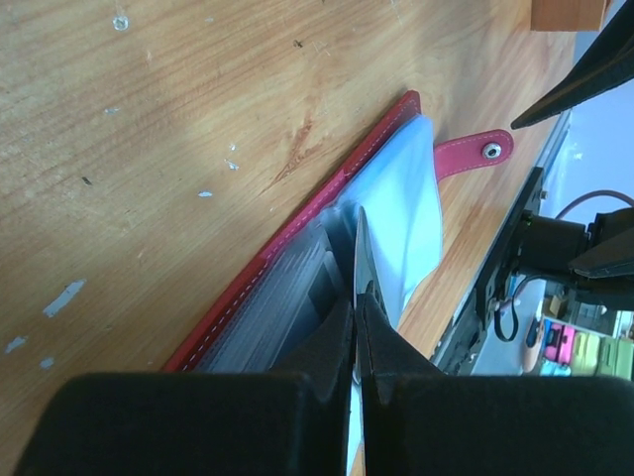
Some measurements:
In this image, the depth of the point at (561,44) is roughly 424 mm.
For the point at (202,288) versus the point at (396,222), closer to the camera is the point at (202,288).
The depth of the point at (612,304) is 344 mm.
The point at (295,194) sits 138 mm from the camera.
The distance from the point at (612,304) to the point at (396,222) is 285 mm.
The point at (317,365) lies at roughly 82 mm from the camera.
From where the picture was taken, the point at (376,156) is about 160 mm away.
